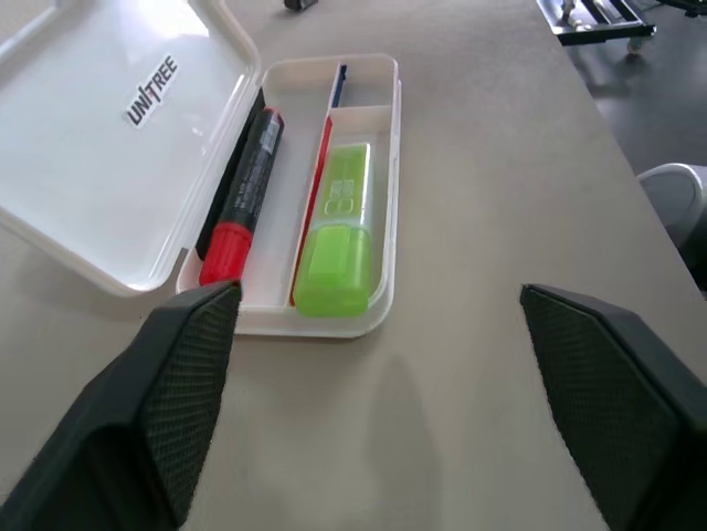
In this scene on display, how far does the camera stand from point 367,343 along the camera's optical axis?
0.17 metres

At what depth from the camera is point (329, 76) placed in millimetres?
285

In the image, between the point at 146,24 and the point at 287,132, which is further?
the point at 287,132

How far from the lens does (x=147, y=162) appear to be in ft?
0.63

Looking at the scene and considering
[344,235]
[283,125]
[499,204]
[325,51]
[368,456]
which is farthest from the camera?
[325,51]

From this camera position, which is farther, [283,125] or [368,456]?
[283,125]

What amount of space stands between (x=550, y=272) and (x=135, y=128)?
19.0 centimetres

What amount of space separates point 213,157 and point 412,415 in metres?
0.16

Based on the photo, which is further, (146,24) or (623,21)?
(623,21)

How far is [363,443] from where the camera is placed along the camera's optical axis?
0.487 feet

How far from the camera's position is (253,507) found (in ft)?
0.46

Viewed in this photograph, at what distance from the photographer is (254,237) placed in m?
0.21

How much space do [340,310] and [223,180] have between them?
0.10 meters

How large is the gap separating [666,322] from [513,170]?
3.91 inches

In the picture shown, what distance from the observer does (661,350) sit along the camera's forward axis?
0.07 metres

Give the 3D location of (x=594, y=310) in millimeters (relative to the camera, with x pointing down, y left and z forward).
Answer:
(8, -44, 77)

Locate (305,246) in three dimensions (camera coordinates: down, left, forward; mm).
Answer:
(-8, 18, 174)

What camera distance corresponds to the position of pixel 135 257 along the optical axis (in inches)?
6.82

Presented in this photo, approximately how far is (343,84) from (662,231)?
0.646 feet

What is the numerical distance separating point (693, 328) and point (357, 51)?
0.27 meters

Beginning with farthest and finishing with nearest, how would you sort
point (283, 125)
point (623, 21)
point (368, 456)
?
point (623, 21) → point (283, 125) → point (368, 456)

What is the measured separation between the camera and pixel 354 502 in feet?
0.45

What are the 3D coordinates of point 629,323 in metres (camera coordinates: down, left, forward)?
(0.010, -0.047, 0.072)
